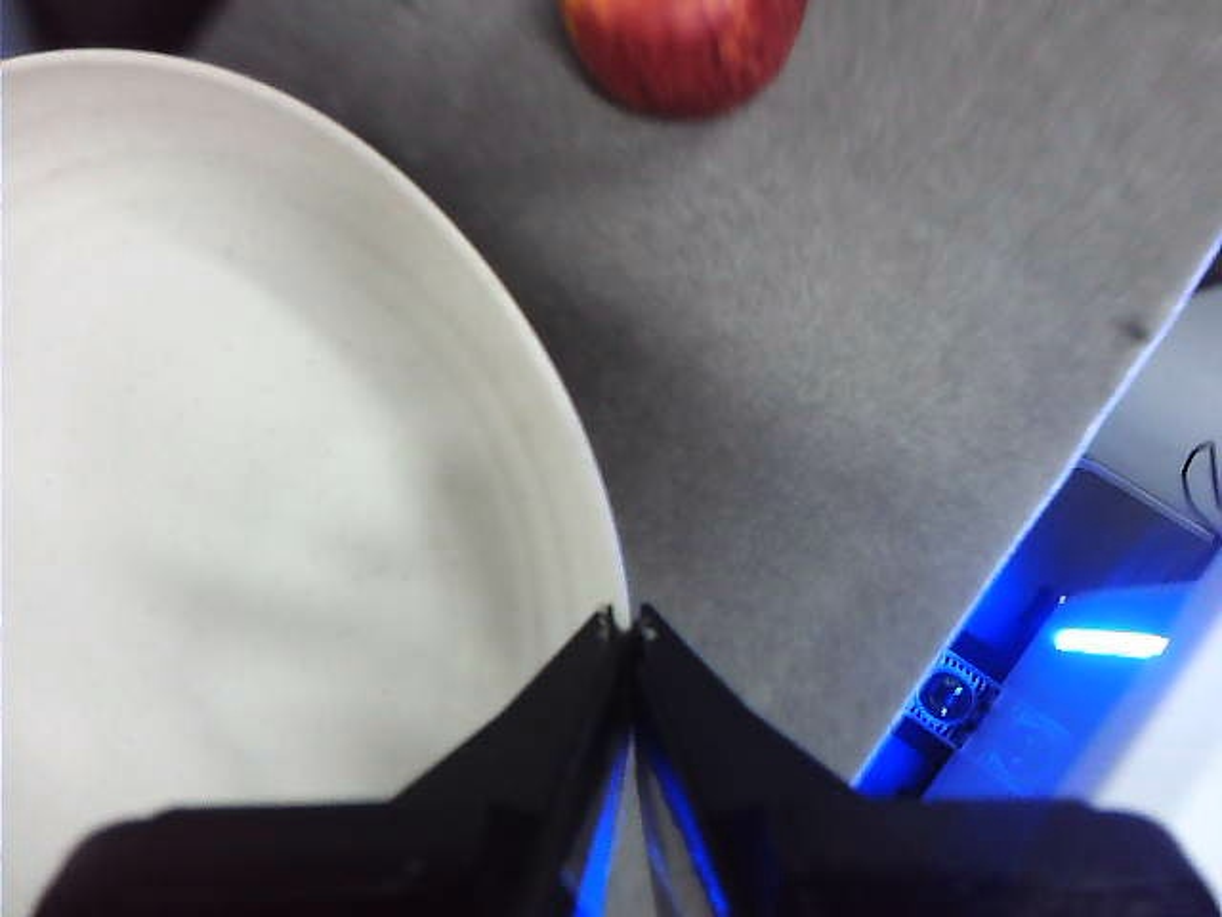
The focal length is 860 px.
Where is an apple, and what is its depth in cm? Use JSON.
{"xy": [684, 42], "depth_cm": 22.7}
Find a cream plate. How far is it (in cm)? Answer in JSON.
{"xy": [251, 440], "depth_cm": 16.2}
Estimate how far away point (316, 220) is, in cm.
14.5
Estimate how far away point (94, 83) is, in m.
0.139
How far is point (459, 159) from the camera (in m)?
0.278
